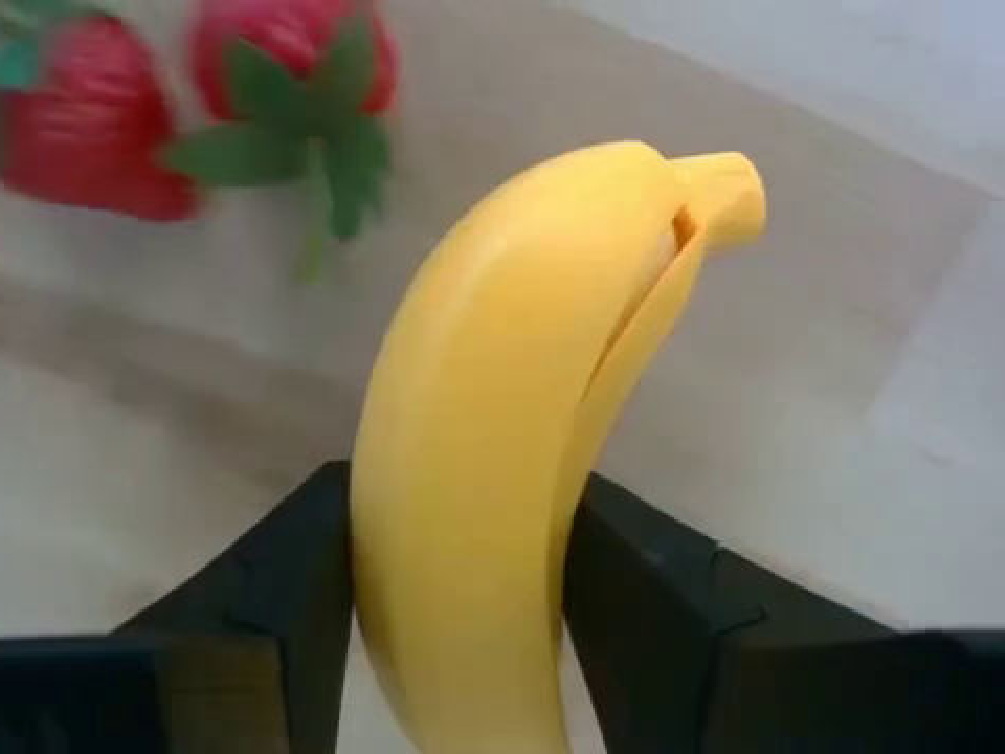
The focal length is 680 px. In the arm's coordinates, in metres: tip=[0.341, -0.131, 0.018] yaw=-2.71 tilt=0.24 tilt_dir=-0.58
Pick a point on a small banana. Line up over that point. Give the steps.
Small banana: at (522, 482)
Spot straight below the gripper: (469, 489)
Error right in the picture ≈ 0.007 m
Error up in the picture ≈ 0.010 m
Picture right, in the arm's axes = (cos(yaw), sin(yaw)) = (cos(-2.71), sin(-2.71)) = (-0.908, -0.418)
Picture up, in the arm's axes = (-sin(yaw), cos(yaw)) = (0.418, -0.908)
Move = error right × picture right + error up × picture up = 0.007 × (-0.908, -0.418) + 0.010 × (0.418, -0.908) = (-0.002, -0.012) m
Goal = tip + move = (0.341, -0.131) + (-0.002, -0.012) = (0.339, -0.143) m
Distance to move = √((-0.002)² + (-0.012)²) = 0.012 m
Lined up before moving (within 0.02 m)? 0.012 < 0.02, so yes
